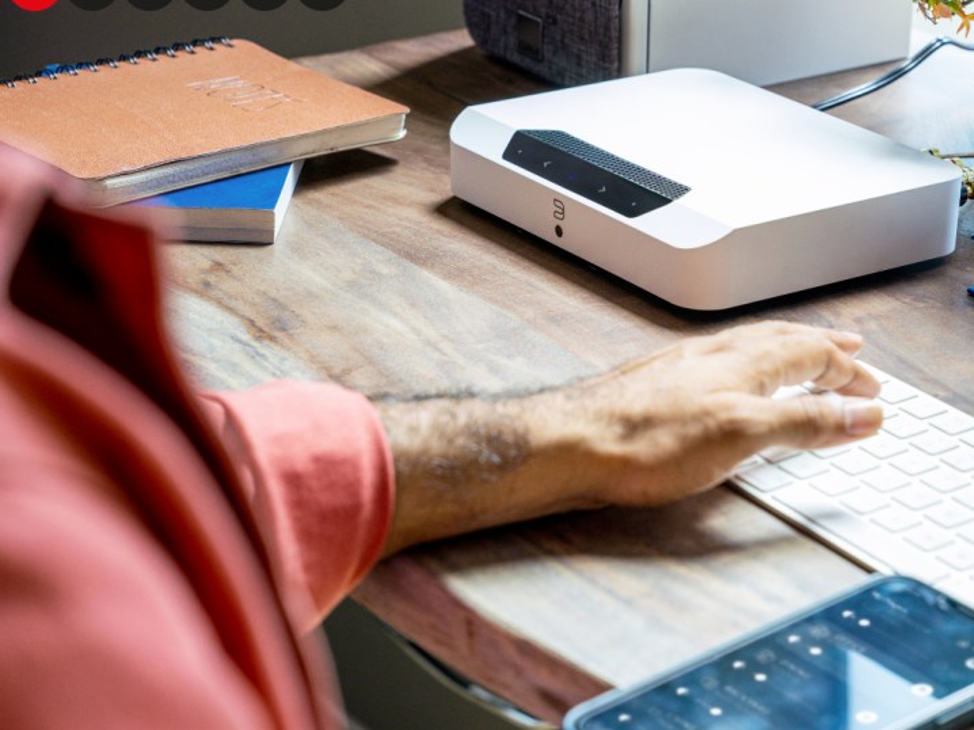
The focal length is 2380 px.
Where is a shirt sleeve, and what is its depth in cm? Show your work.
Location: (311, 481)
Opposite edges: (278, 381), (349, 589)
Apparent size = √((349 − 278)² + (589 − 381)²) = 220 px
True size ≈ 7.7 cm
Distance from the camera = focal length × true size / apparent size = 2380 × 7.7 / 220 = 83.3 cm
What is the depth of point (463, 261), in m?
1.05
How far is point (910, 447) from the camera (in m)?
0.89
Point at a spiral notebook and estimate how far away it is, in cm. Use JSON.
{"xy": [174, 118], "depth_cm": 112.9}
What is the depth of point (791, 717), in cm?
74.3
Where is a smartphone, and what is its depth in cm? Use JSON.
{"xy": [801, 703], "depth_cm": 74.9}
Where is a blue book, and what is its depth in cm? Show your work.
Location: (229, 206)
Opposite edges: (130, 204), (293, 194)
Apparent size = √((293 − 130)² + (204 − 194)²) = 163 px
True size ≈ 7.3 cm
Distance from the camera = focal length × true size / apparent size = 2380 × 7.3 / 163 = 106.6 cm
